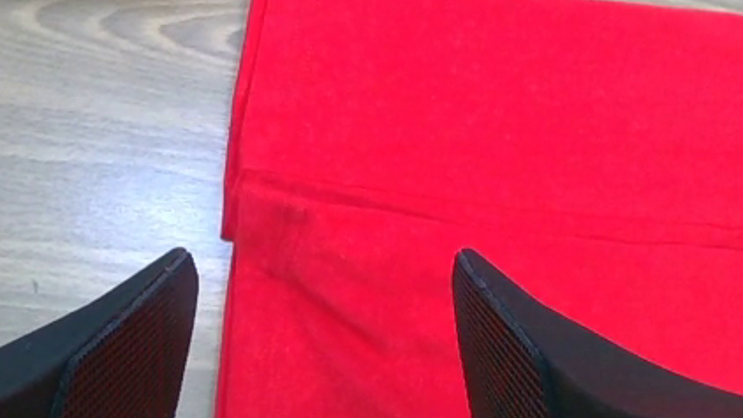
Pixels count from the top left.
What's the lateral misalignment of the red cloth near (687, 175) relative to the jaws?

6in to the right

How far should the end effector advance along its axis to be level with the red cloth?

around 4in

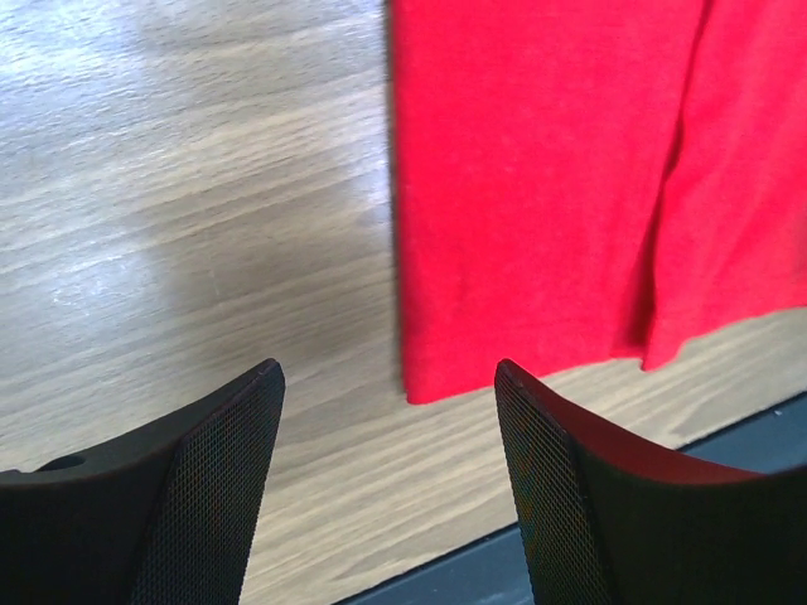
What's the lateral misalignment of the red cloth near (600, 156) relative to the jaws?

3in to the right

